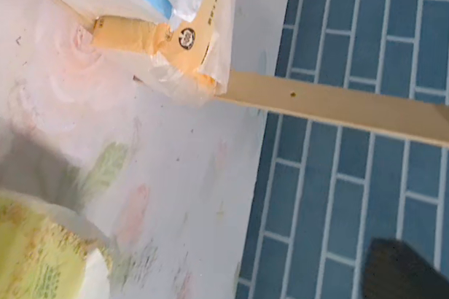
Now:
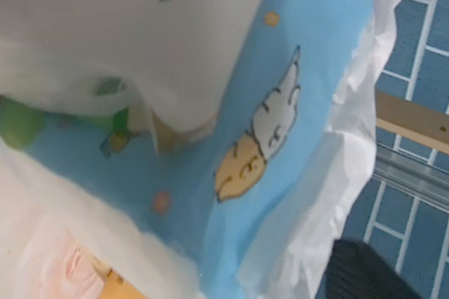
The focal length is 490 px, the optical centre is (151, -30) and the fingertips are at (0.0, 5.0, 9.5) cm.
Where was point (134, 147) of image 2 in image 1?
out of view
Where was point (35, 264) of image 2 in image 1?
[48, 38]
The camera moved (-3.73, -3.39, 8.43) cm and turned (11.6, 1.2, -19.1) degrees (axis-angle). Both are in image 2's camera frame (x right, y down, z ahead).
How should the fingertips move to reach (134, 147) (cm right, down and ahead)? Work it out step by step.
In image 1: out of view, so can't triangulate
Depth ≈ 8.9 cm
Right of the camera ≈ -0.3 cm
Down from the camera ≈ 3.0 cm
Offset = (right, down, depth) − fingertips = (-0.3, 3.0, 8.9) − (0.0, 5.0, 9.5) = (-0.3, -2.0, -0.6) cm
Would closing now pinch that exact spot? no
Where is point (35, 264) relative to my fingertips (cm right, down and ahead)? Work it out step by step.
In image 1: (48, 38)
Lens distortion: small, but non-square pixels can throw off triangulation
Depth ≈ 18.0 cm
Right of the camera ≈ -4.2 cm
Down from the camera ≈ 10.0 cm
Offset = (right, down, depth) − fingertips = (-4.2, 10.0, 18.0) − (0.0, 5.0, 9.5) = (-4.2, 5.0, 8.5) cm
Would closing now pinch that exact spot? no
